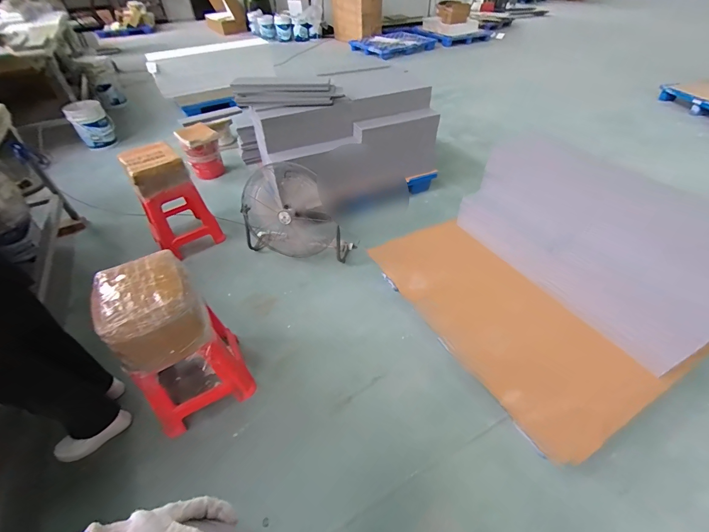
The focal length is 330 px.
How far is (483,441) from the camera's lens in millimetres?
1286

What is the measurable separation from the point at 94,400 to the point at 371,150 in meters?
1.953

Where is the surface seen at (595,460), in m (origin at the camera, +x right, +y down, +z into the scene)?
(0.901, 0.726, 1.223)

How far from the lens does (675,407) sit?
1.417 meters

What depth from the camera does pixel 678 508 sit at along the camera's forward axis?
113.3cm

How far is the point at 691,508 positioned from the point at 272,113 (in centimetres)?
246.8

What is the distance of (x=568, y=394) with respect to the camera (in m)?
1.250

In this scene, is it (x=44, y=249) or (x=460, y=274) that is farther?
(x=44, y=249)

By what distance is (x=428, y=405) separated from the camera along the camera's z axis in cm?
138.5

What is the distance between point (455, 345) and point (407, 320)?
271 mm

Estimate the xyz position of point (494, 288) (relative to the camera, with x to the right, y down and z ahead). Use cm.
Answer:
(64.6, 10.4, 151.5)

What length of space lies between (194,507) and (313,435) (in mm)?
1054

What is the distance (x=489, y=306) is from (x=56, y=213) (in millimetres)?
2573

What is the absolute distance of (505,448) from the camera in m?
1.256

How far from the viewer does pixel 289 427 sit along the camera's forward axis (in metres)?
1.375

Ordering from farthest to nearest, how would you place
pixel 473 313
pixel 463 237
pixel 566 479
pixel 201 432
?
pixel 463 237 > pixel 473 313 > pixel 201 432 > pixel 566 479

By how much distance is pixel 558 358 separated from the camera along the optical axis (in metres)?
1.300

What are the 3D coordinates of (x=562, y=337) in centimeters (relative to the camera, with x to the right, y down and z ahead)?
(84.8, 29.1, 133.6)

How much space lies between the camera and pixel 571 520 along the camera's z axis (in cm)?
111.6

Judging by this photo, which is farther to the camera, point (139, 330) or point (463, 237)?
point (463, 237)

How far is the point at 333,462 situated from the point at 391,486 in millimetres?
243

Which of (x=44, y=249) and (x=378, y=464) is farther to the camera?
(x=44, y=249)

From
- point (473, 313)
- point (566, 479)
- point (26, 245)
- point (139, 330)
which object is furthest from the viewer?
point (26, 245)
